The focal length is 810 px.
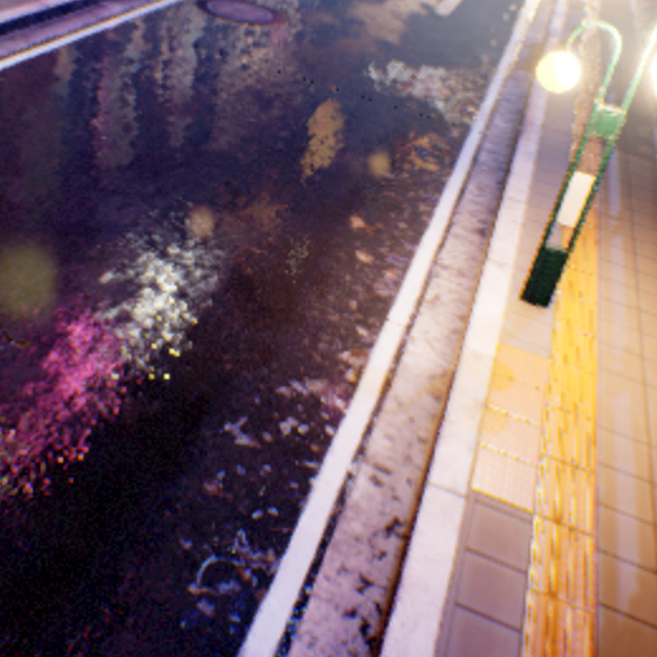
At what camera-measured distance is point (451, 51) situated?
41.7 feet

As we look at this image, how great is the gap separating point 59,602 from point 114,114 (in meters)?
5.58

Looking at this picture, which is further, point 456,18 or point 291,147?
point 456,18

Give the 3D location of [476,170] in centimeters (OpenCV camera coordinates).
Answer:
(165, -181, 894)

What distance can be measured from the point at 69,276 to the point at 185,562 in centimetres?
250

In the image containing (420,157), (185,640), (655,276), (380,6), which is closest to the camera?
(185,640)

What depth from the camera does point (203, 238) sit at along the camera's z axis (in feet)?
21.8

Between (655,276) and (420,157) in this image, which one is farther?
(420,157)

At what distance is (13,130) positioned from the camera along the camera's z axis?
7.46 metres

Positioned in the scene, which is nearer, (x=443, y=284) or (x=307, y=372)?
(x=307, y=372)

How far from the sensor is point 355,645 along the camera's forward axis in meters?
4.11

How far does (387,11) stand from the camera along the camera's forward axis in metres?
14.1

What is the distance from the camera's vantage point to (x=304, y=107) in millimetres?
9448

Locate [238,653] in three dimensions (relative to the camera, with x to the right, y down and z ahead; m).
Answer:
(-0.41, 1.42, 3.97)

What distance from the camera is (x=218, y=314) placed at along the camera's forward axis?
19.3 feet

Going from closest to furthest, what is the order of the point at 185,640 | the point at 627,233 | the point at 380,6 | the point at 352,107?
the point at 185,640 → the point at 627,233 → the point at 352,107 → the point at 380,6

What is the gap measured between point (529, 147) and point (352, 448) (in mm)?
5500

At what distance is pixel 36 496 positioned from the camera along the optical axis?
436 centimetres

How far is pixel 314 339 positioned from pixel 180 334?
37.7 inches

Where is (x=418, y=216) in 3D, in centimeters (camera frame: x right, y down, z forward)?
(86, -113, 779)

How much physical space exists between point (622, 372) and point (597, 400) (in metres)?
0.48

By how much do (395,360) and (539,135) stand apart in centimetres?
506

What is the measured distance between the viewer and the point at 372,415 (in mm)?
5406
